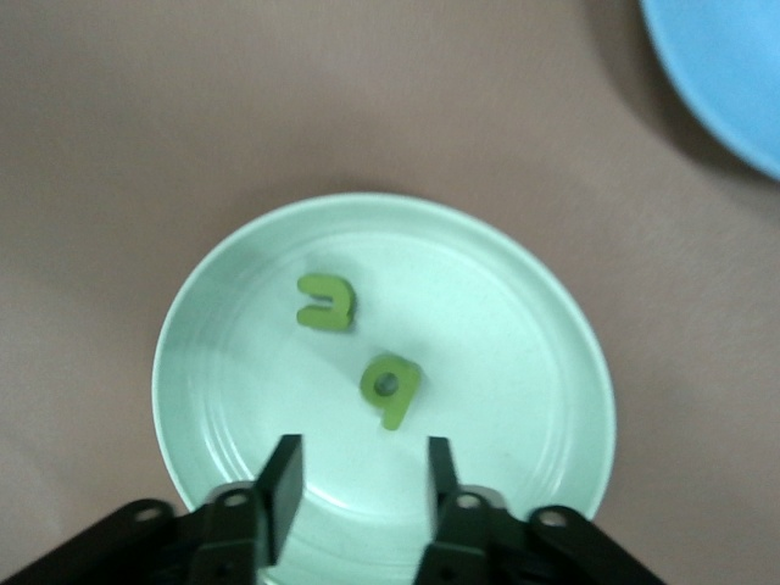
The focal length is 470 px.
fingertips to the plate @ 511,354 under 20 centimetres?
yes
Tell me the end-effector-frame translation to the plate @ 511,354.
6.1 centimetres to the right; 3.4 centimetres up; 4.4 centimetres forward
